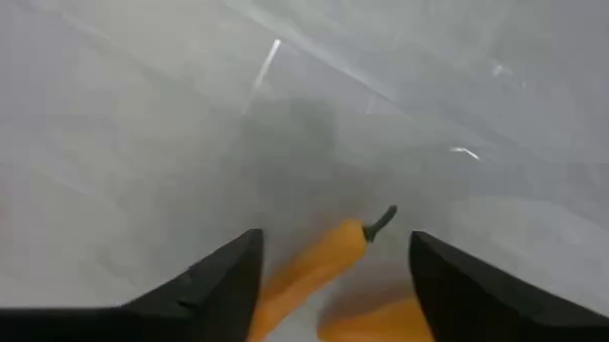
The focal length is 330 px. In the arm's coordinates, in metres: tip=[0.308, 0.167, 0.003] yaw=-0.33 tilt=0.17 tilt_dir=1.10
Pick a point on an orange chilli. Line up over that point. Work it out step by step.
Orange chilli: pixel (331, 244)
Where the gripper would land: (340, 240)
Error right in the picture ≈ -0.003 m
Error up in the picture ≈ 0.001 m
Picture right, in the arm's axes = (cos(yaw), sin(yaw)) = (cos(-0.33), sin(-0.33)) = (0.946, -0.324)
Picture up, in the arm's axes = (-sin(yaw), cos(yaw)) = (0.324, 0.946)
Move = error right × picture right + error up × picture up = -0.003 × (0.946, -0.324) + 0.001 × (0.324, 0.946) = (-0.003, 0.002) m
Goal = tip + move = (0.308, 0.167) + (-0.003, 0.002) = (0.305, 0.169) m
Length of the move = √((-0.003)² + 0.002²) = 0.004 m
Already lined up (within 0.02 m)? 0.004 < 0.02, so yes
